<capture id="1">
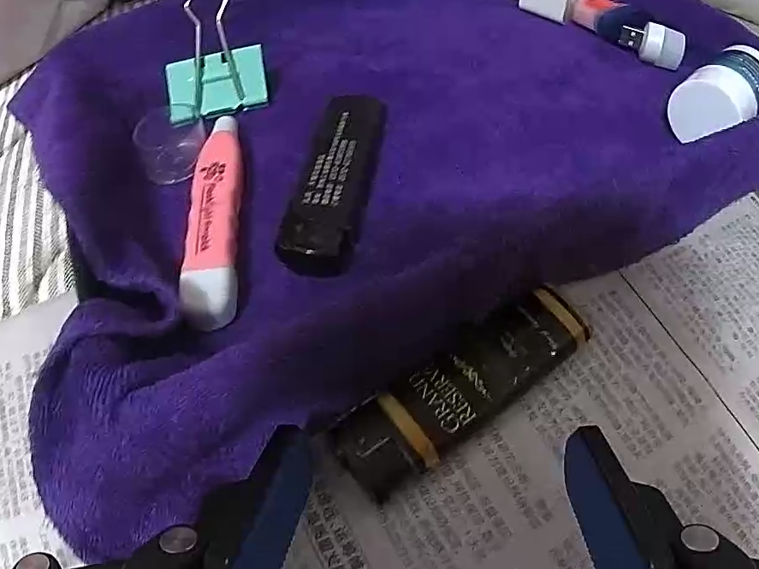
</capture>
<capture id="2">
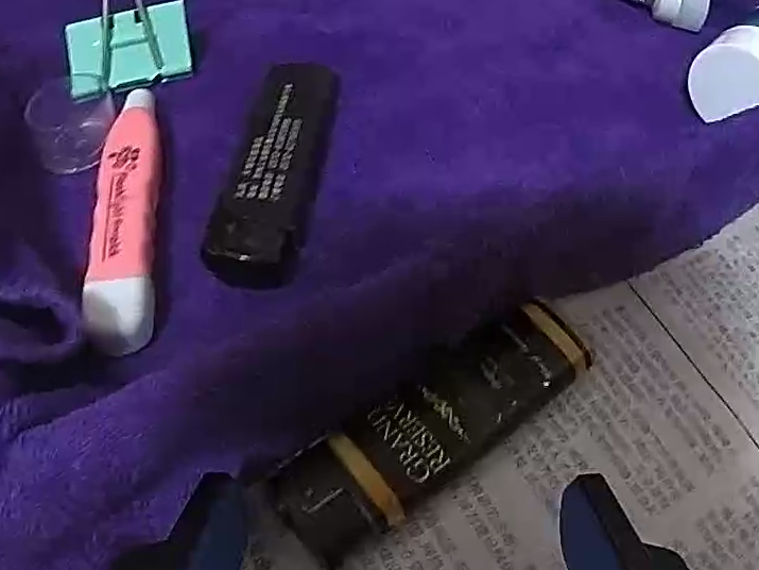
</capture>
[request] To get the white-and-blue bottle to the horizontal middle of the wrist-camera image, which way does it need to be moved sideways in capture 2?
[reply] left
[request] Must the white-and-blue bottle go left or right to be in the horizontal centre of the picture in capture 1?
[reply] left
